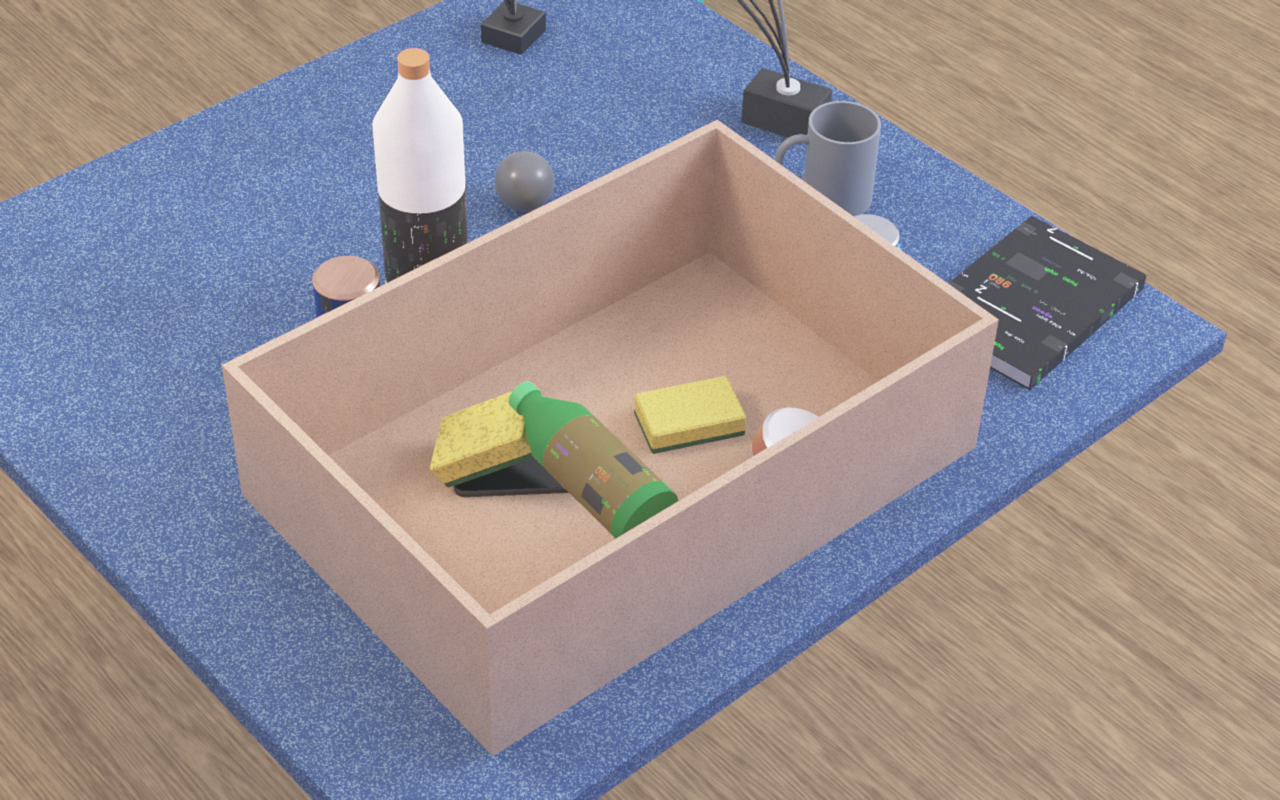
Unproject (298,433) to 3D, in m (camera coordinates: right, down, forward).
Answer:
(-0.301, 0.029, 1.899)

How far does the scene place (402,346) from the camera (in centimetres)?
209.6

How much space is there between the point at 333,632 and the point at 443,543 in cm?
14.2

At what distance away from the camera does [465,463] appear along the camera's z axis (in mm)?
2048

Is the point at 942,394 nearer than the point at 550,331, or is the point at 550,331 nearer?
the point at 942,394

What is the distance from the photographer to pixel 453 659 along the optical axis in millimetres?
1831

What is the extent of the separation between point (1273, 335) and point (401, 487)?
2.071 metres

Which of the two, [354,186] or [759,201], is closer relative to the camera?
[759,201]

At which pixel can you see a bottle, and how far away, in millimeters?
(590, 461), 1940 millimeters

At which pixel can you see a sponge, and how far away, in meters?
(479, 442), 2.042 meters

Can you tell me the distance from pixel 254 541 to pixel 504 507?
238 millimetres

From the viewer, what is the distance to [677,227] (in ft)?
7.497

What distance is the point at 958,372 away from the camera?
2.032m

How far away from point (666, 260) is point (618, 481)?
44.4 cm

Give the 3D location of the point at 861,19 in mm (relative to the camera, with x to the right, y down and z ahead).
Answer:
(446, -766, 4343)

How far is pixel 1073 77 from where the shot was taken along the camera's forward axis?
421.2 centimetres

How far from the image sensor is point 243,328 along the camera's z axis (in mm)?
2249

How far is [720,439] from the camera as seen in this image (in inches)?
84.14

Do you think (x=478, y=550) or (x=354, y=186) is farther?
(x=354, y=186)
